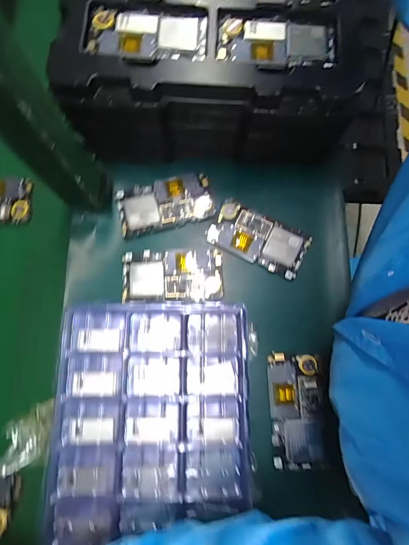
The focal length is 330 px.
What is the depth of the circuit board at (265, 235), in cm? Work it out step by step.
Edges: (215, 219), (302, 260)
Physical span ~ 12.5 cm
Apparent span = sqrt((302 - 215)**2 + (260 - 219)**2) = 96 px
Depth = focal length * physical span / apparent span = 330 * 12.5 / 96 = 43.0 cm
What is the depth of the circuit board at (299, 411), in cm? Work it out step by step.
Edges: (293, 355), (300, 470)
Physical span ~ 13.3 cm
Apparent span = sqrt((300 - 293)**2 + (470 - 355)**2) = 115 px
Depth = focal length * physical span / apparent span = 330 * 13.3 / 115 = 38.2 cm
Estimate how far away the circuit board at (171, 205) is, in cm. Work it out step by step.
Edges: (119, 216), (211, 195)
Physical span ~ 12.6 cm
Apparent span = sqrt((211 - 119)**2 + (216 - 195)**2) = 94 px
Depth = focal length * physical span / apparent span = 330 * 12.6 / 94 = 44.2 cm
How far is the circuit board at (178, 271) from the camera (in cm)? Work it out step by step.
Edges: (122, 279), (222, 275)
Physical span ~ 12.7 cm
Apparent span = sqrt((222 - 122)**2 + (279 - 275)**2) = 100 px
Depth = focal length * physical span / apparent span = 330 * 12.7 / 100 = 41.9 cm
